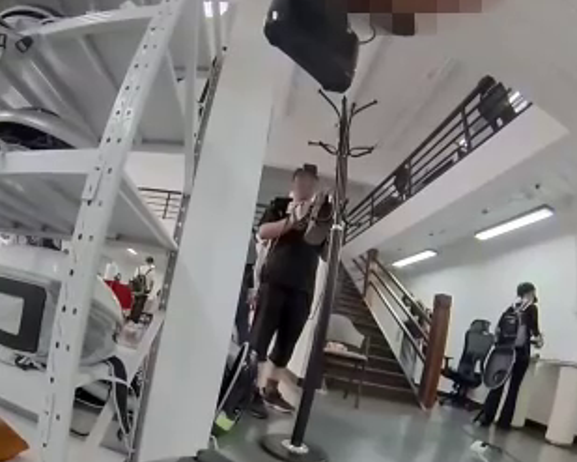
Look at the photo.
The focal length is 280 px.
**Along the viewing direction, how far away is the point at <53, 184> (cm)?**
Around 41.1 centimetres.

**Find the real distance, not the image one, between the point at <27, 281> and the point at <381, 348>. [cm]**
Around 349.3 centimetres.

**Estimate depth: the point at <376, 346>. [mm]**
Around 3210 millimetres.

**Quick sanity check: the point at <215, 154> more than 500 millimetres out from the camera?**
Yes.

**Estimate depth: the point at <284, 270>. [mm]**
Around 1589 millimetres.

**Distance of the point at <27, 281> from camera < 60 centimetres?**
Yes.

